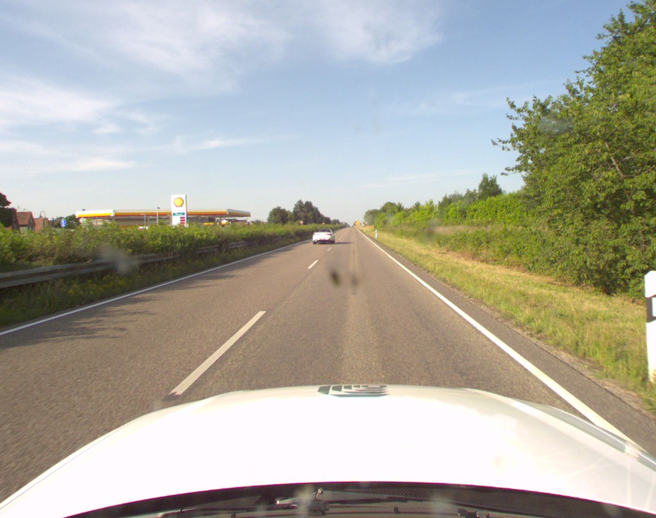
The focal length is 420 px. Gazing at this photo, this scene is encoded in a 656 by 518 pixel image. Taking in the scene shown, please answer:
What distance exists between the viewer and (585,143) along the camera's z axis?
10.6 meters

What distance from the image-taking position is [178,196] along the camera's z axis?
60712mm

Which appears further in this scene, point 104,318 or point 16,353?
point 104,318

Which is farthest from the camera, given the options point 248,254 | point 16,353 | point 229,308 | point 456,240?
point 456,240

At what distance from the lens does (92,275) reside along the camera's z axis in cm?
1095

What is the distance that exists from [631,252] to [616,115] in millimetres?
3272

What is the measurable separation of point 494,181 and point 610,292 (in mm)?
50413

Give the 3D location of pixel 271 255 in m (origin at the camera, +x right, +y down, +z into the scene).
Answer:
(-3.10, -0.23, 23.74)

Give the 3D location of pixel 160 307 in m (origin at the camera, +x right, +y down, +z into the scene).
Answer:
(-3.26, 0.91, 8.53)

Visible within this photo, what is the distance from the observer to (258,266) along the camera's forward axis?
56.3 feet

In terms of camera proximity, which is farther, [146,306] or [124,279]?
[124,279]

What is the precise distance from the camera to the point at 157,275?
13.1 meters

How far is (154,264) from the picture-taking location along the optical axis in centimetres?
1406

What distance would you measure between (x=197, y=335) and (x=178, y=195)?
58.7 meters

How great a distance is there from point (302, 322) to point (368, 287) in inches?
158

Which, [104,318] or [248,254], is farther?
[248,254]

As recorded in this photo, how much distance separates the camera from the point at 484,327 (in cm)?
626

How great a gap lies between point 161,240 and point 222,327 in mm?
8774

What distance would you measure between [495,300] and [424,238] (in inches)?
1301

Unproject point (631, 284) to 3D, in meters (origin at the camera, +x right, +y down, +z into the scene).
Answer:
(7.24, 0.59, 9.78)

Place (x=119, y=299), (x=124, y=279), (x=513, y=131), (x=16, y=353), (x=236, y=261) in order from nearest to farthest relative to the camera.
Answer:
(x=16, y=353), (x=119, y=299), (x=513, y=131), (x=124, y=279), (x=236, y=261)

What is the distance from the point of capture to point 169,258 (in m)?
15.0

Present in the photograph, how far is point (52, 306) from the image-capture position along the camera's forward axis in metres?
8.52
